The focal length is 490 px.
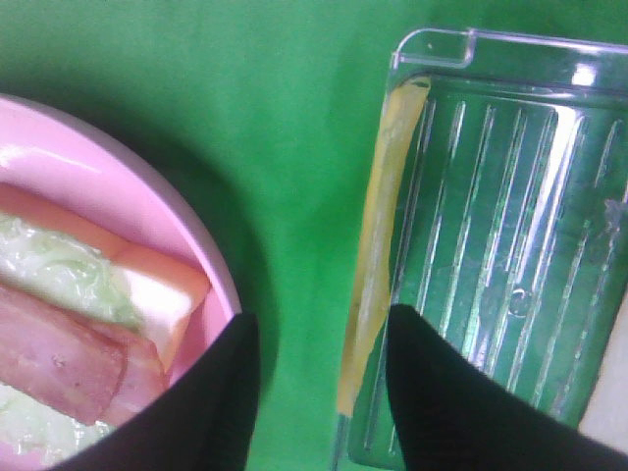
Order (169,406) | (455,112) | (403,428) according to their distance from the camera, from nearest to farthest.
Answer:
1. (169,406)
2. (403,428)
3. (455,112)

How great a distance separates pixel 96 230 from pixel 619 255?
0.21m

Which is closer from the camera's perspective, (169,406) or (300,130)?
(169,406)

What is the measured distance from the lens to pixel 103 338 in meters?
0.19

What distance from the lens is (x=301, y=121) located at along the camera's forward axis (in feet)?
0.63

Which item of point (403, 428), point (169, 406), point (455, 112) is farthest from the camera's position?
point (455, 112)

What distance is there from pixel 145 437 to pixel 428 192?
14.8cm

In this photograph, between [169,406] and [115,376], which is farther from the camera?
[115,376]

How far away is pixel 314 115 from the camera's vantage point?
191 millimetres

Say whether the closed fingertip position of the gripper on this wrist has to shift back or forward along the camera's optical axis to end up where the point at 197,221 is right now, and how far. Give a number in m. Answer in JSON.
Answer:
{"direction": "forward", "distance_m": 0.066}

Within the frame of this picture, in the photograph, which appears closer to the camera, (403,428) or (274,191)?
(403,428)

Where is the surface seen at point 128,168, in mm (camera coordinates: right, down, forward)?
(-64, -17, 168)

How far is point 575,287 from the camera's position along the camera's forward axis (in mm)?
196

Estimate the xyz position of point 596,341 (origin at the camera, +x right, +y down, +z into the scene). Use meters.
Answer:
(0.113, 0.050, 0.199)

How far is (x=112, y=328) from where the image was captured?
0.19 m

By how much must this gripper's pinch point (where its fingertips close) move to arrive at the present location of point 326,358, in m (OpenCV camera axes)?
(0.005, 0.032, 0.099)

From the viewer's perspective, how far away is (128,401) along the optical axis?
20.2 centimetres

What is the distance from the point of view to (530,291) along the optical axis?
0.20 metres

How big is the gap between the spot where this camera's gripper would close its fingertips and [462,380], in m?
0.04

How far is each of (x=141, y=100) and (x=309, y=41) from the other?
7.2 cm

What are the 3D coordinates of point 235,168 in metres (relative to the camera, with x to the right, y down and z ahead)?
(-0.032, -0.020, 0.201)

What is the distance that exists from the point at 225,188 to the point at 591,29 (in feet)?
0.48

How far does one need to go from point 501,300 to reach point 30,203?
7.71 inches

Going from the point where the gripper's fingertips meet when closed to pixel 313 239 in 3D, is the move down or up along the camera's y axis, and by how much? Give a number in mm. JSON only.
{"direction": "up", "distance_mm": 22}

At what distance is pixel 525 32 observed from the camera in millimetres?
175

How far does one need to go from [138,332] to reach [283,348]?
0.205 ft

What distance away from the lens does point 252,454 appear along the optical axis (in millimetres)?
238
